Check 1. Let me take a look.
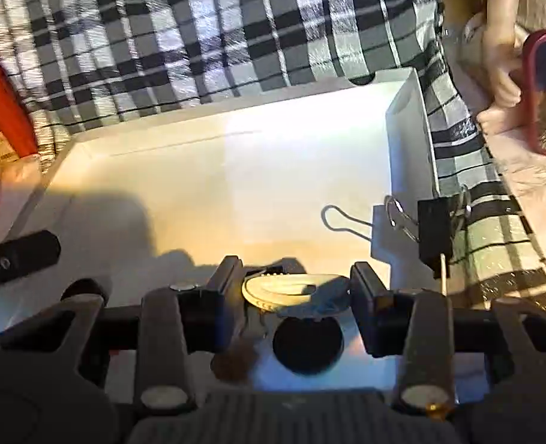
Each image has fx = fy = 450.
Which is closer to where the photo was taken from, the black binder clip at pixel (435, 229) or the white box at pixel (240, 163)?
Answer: the black binder clip
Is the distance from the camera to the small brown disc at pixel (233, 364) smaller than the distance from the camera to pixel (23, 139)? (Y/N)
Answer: Y
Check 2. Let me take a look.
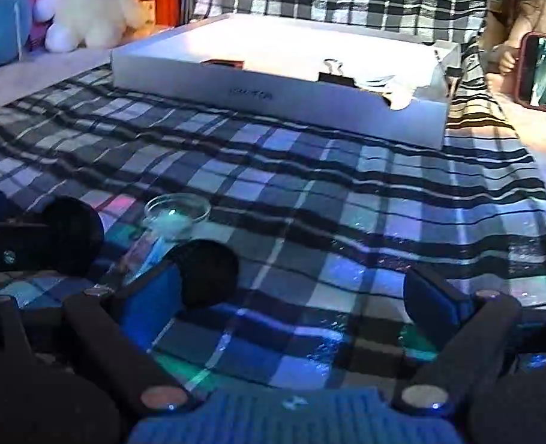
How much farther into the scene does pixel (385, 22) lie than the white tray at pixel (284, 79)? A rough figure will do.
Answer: about 0.17 m
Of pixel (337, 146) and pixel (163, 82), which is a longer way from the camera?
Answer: pixel (163, 82)
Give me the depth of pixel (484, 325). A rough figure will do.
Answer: about 0.08 m
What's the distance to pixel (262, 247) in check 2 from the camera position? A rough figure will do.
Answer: about 0.21 m
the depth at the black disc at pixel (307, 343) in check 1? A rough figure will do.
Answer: about 0.21 m
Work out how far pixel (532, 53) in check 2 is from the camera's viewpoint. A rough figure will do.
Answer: about 0.37 m
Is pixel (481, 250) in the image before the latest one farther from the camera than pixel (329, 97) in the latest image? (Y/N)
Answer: N
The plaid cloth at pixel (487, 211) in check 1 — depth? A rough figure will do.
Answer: about 0.22 m
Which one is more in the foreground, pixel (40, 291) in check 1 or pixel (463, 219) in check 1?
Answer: pixel (463, 219) in check 1
